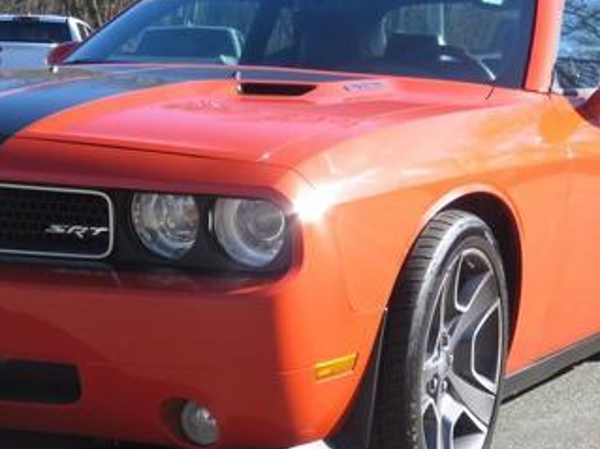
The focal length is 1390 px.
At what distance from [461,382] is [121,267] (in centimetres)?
111

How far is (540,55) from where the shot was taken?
13.8 ft

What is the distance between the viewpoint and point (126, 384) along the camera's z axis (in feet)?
9.50

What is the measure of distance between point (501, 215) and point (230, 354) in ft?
3.64

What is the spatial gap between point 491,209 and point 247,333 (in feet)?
3.49

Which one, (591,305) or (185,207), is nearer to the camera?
(185,207)

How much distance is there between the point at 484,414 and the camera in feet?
12.1

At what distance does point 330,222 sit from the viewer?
287 centimetres

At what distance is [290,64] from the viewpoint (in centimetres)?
435

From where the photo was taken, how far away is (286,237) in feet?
9.23

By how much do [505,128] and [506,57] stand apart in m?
0.59

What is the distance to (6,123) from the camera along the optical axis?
309 centimetres

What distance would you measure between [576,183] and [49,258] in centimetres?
170

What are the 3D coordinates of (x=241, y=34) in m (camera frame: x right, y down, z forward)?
(-0.19, -0.62, 4.54)

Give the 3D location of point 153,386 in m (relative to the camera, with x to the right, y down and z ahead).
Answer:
(-0.31, 0.34, 2.88)

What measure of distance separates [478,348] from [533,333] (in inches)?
13.0

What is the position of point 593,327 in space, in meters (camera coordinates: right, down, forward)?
(0.92, 0.33, 4.43)

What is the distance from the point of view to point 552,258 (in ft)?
12.9

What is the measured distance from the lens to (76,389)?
2.97 metres

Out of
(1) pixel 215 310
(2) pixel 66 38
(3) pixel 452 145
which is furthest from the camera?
(2) pixel 66 38

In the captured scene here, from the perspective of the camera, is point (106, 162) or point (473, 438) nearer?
point (106, 162)

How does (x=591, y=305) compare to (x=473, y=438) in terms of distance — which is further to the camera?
(x=591, y=305)

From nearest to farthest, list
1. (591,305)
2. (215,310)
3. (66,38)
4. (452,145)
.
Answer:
1. (215,310)
2. (452,145)
3. (591,305)
4. (66,38)
